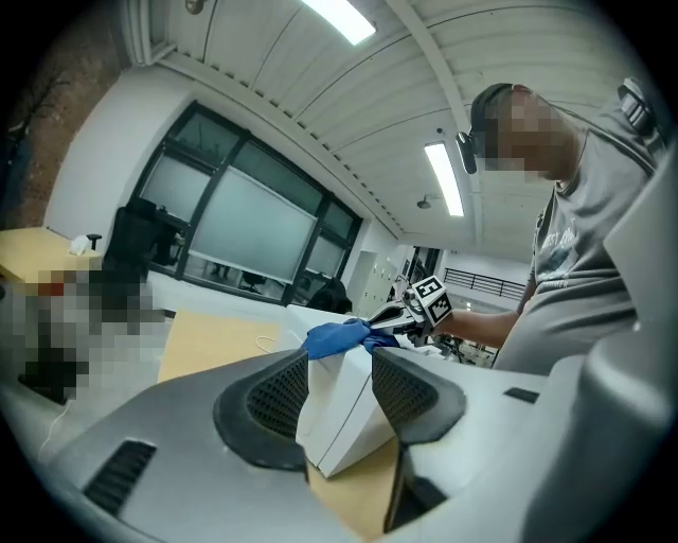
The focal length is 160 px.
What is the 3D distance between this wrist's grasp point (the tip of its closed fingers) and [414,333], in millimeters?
284

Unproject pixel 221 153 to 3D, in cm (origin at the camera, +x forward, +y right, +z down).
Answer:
(162.6, -166.0, -164.4)

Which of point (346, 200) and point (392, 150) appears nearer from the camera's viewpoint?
point (392, 150)

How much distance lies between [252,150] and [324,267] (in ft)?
7.924

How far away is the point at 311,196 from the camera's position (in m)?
2.764

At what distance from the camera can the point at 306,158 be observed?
2119 millimetres

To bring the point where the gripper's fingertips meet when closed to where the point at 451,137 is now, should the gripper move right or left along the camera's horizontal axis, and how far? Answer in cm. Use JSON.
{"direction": "right", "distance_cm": 118.2}

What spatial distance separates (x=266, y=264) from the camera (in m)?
2.426

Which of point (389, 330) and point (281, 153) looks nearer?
point (389, 330)

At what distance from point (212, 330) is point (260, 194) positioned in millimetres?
2242

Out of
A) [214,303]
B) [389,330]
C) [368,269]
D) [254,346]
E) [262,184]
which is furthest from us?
[368,269]

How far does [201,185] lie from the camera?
1.562m

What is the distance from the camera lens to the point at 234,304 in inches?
76.81

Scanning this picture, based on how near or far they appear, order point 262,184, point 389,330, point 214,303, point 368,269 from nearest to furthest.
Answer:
1. point 389,330
2. point 214,303
3. point 262,184
4. point 368,269

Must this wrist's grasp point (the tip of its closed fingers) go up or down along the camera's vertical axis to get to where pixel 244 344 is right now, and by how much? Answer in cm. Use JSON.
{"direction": "down", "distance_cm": 24.9}

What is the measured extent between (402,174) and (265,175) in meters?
2.116

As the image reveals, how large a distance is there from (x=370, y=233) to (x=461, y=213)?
1.830m

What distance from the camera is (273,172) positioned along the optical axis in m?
2.222

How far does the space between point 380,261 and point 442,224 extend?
60.93 inches

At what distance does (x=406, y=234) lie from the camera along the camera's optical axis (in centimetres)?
399.2

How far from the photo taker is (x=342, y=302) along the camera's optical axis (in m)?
1.560

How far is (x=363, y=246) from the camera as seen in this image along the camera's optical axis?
10.780 feet

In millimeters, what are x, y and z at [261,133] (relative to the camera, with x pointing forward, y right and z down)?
(1716, -1131, -1960)

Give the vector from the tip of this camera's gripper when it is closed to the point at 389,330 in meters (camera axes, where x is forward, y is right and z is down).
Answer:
(0.214, 0.097, 0.075)

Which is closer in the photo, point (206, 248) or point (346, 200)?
point (206, 248)

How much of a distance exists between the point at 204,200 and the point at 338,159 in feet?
6.841

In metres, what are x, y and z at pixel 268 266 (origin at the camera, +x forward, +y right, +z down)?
(2.457, -1.167, -0.063)
